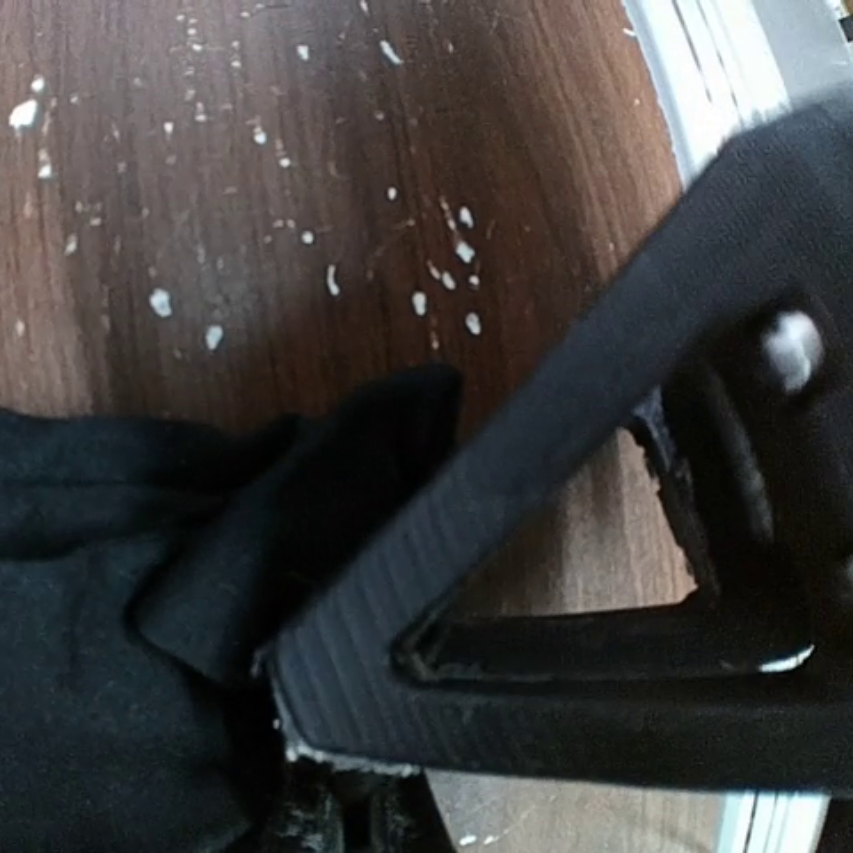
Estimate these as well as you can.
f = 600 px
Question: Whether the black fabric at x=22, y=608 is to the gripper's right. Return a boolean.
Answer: false

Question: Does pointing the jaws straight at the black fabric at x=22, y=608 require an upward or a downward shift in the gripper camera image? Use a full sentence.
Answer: In image space, the end effector points at the black fabric at x=22, y=608 after moving up.

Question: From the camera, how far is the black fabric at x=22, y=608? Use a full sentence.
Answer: From the viewpoint of this photo, the black fabric at x=22, y=608 is 75 millimetres away.

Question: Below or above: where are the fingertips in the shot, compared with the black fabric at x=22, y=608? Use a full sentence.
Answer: The fingertips appear below the black fabric at x=22, y=608 in the shot.

